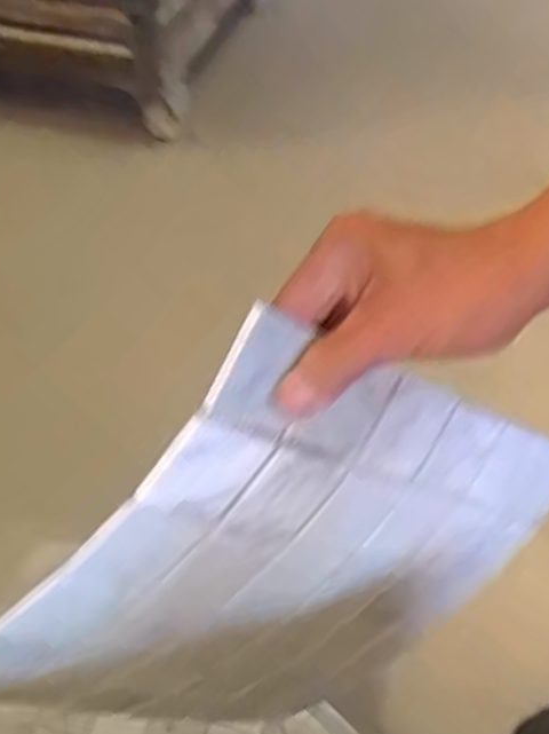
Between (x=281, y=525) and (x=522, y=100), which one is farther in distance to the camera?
(x=522, y=100)

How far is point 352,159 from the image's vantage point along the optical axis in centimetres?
206.1

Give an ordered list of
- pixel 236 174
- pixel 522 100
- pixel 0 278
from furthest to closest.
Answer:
pixel 522 100, pixel 236 174, pixel 0 278

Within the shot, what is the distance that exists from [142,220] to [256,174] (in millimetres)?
264

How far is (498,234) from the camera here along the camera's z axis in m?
0.374

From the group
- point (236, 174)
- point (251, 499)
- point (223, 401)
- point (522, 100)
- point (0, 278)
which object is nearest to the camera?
point (223, 401)

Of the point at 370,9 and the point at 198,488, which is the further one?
the point at 370,9

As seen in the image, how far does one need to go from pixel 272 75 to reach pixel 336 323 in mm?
1635

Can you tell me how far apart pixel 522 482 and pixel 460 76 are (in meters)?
1.798

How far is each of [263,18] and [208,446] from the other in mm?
1658

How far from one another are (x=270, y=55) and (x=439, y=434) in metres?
1.588

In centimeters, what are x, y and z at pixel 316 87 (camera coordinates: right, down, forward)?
(9.0, -60.2, 198.7)

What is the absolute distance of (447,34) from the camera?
2.105 metres

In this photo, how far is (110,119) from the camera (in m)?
1.805

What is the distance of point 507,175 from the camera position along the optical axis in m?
2.219

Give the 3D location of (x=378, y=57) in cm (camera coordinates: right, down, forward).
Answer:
(23.0, -68.7, 205.4)

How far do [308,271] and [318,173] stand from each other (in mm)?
1678

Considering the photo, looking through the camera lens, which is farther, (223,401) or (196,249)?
(196,249)

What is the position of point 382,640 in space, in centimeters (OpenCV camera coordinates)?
(6.7, 17.1, 56.7)

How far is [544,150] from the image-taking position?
2217 mm

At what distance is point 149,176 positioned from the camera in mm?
1822

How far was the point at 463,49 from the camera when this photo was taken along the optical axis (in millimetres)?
2122

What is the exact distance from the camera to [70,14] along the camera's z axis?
55.73 inches
